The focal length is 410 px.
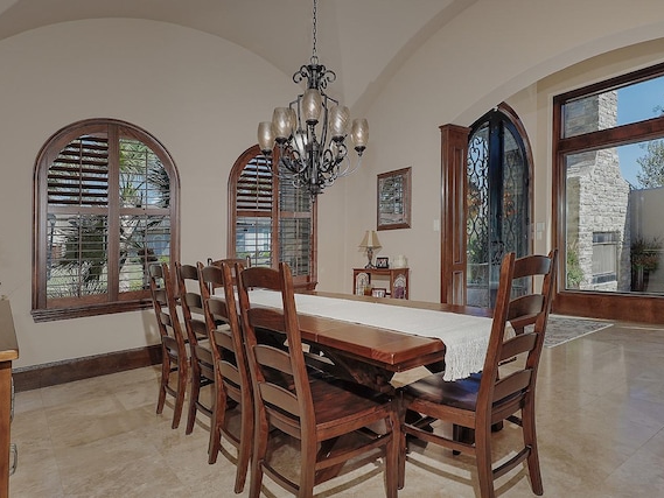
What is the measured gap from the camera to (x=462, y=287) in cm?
448

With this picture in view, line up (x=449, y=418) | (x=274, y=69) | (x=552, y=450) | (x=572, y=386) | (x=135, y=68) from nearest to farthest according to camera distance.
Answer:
(x=449, y=418), (x=552, y=450), (x=572, y=386), (x=135, y=68), (x=274, y=69)

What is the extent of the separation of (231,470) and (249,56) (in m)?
4.13

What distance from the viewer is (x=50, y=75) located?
3.41m

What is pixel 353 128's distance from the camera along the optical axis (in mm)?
2971

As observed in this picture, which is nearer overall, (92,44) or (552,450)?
(552,450)

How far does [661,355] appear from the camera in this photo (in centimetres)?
401

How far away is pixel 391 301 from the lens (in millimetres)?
2671

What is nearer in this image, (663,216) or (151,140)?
(151,140)

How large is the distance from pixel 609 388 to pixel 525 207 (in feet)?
12.7

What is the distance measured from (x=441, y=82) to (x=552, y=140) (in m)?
3.06

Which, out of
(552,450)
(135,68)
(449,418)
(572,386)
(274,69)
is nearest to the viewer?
(449,418)

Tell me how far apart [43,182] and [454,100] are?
384cm

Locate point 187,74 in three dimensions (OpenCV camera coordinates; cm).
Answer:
(-145, -176, 414)

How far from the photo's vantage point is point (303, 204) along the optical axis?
16.5 ft

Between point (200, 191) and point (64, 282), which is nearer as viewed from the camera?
point (64, 282)

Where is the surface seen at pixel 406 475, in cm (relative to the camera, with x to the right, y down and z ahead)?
(36, 109, 200)

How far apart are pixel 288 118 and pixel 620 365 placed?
3.56 m

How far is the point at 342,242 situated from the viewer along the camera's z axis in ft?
17.9

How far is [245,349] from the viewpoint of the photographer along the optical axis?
1787 mm

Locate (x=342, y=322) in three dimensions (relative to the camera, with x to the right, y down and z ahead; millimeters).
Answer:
(49, 348, 1955)

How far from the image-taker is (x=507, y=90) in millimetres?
3946

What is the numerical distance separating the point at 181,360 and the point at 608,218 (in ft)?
20.6
